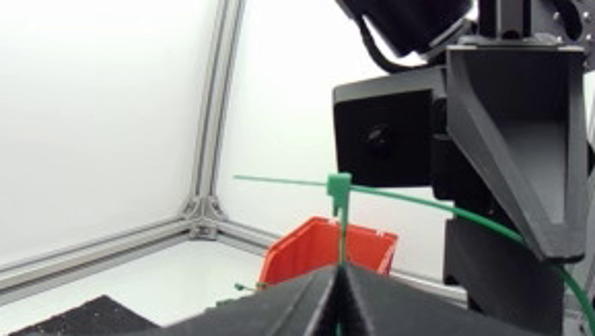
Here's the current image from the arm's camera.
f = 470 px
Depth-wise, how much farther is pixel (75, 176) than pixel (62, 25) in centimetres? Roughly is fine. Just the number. 9
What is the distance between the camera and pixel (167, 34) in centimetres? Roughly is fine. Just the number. 79
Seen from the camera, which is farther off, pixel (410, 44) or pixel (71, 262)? pixel (71, 262)
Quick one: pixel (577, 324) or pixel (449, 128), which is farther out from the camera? pixel (577, 324)
